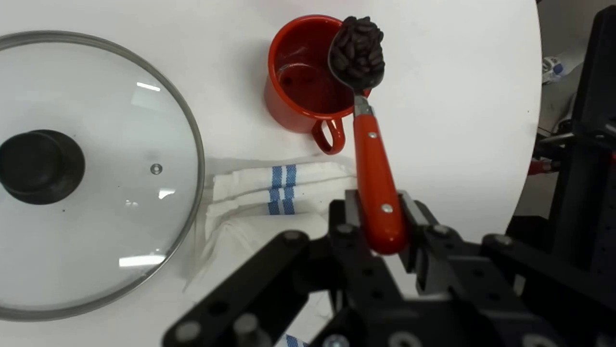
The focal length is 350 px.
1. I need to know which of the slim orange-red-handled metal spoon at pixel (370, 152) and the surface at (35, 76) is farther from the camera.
the surface at (35, 76)
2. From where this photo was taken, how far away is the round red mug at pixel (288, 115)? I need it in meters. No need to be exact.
around 0.32 m
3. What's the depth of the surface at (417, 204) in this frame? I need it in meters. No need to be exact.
around 0.16 m
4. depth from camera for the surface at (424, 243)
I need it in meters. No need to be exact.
around 0.13 m
